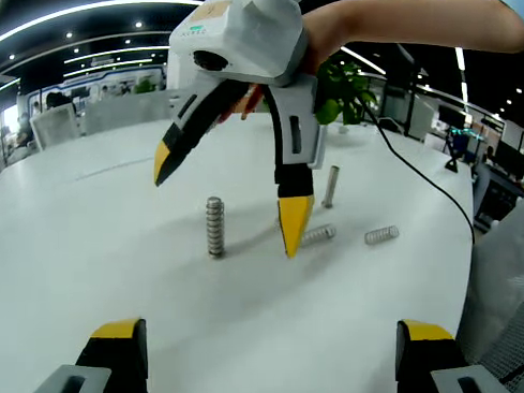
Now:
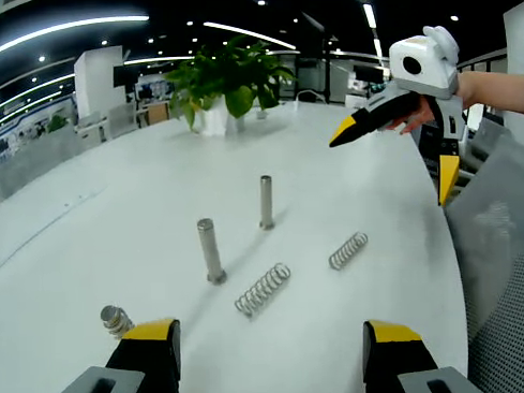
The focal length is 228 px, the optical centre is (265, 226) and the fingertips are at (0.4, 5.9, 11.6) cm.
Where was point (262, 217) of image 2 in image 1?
[324, 197]
